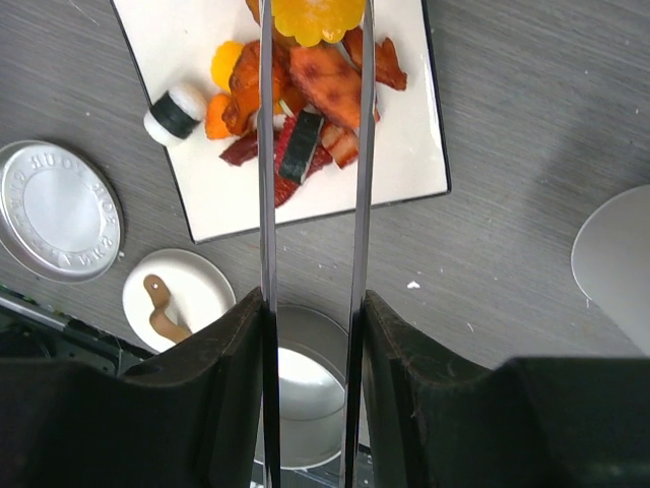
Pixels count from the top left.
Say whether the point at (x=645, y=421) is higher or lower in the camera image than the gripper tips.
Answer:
Lower.
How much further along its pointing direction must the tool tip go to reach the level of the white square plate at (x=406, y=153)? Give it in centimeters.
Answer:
16.0 cm.
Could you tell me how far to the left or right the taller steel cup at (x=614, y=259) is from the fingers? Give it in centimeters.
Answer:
19.9 cm to the right.
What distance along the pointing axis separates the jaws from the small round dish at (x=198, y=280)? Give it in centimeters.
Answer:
12.5 cm.
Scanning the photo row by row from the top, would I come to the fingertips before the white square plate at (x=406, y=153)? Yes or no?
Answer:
No.
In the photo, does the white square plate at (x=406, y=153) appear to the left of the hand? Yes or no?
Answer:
No.
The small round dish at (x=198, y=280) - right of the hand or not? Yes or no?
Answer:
No.
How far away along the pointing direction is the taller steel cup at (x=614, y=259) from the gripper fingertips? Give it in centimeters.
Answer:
8.1 cm.
